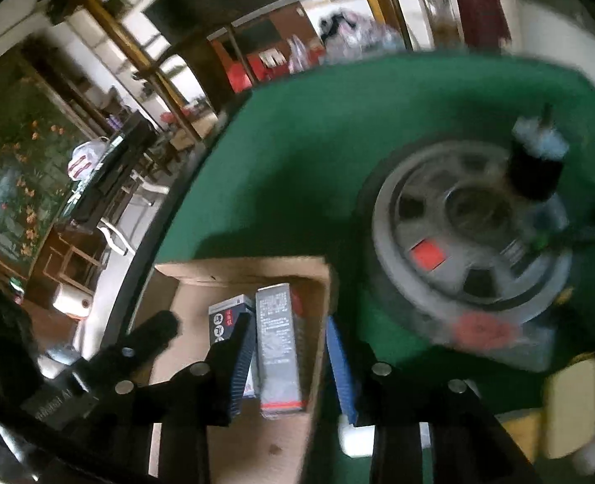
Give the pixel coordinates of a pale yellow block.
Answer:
(572, 408)

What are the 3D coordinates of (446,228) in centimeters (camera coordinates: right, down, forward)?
(12.3, -1.3, 18.6)

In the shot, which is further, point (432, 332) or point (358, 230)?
point (358, 230)

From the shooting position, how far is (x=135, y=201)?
6.948ft

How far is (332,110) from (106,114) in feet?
10.41

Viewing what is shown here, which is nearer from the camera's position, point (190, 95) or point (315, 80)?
point (315, 80)

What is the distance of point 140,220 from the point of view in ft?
6.56

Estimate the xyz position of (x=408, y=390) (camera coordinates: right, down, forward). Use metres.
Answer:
(0.036, 0.047, 0.067)

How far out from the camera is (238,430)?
6.38 inches

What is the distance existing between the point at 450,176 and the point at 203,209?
1.005 ft

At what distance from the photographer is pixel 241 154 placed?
1.251ft

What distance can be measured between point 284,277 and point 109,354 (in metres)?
0.15

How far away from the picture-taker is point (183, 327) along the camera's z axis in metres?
0.24

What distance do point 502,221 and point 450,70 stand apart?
1.049 feet

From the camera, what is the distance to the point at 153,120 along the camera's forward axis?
2.26m

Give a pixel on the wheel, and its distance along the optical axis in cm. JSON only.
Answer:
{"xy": [469, 241], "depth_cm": 17.1}

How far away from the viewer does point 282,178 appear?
30.4 cm

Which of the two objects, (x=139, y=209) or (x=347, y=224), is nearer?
(x=347, y=224)

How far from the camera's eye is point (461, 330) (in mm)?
143
